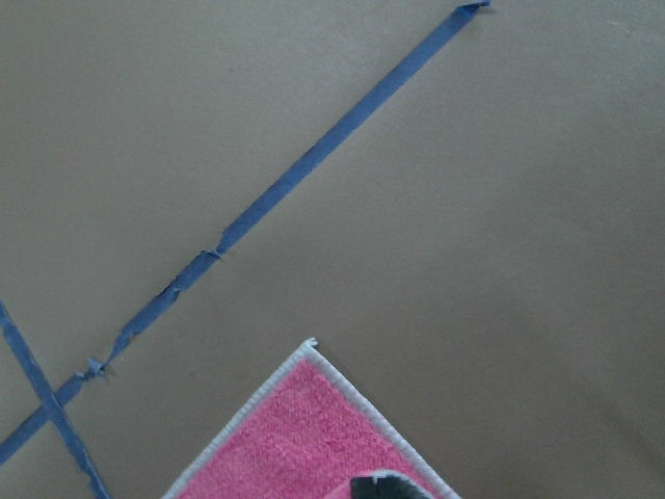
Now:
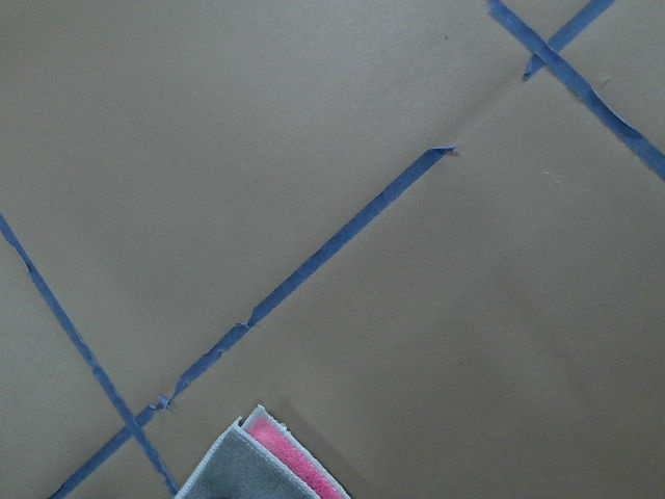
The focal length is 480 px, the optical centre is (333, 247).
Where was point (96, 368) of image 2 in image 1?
[8, 328]
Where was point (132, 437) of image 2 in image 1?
[49, 421]
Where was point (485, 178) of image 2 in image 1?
[533, 36]
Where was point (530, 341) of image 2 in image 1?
[612, 239]
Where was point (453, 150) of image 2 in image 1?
[488, 5]
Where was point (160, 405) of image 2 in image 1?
[90, 373]
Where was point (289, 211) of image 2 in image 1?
[275, 102]
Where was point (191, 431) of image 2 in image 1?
[132, 407]
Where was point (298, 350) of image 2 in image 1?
[285, 280]
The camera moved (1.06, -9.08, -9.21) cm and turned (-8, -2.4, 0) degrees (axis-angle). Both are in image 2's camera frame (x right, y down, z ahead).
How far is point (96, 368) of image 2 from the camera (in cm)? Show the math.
In image 1: (8, 328)
Lens distortion: small
Without the rotation = (8, 328) rotated by (8, 2.4, 0) degrees = (41, 259)
Parallax in y = 259 − 368 = -109 px
Pixels from centre = 259 − 247 = 12 px
Depth = (focal length × move down − pixels from centre × move ahead) ÷ parallax = (480 × (-9.08) − 12 × (-9.21)) ÷ (-109) = (-4358.4 − (-110.52)) ÷ (-109) = -4247.88 ÷ (-109) = 39.0 cm
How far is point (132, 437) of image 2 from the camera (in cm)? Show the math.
In image 1: (49, 421)
Lens distortion: small
Without the rotation = (49, 421) rotated by (8, 2.4, 0) degrees = (86, 345)
Parallax in y = 345 − 437 = -92 px
Pixels from centre = 345 − 247 = 98 px
Depth = (focal length × move down − pixels from centre × move ahead) ÷ parallax = (480 × (-9.08) − 98 × (-9.21)) ÷ (-92) = (-4358.4 − (-902.58)) ÷ (-92) = -3455.82 ÷ (-92) = 37.6 cm
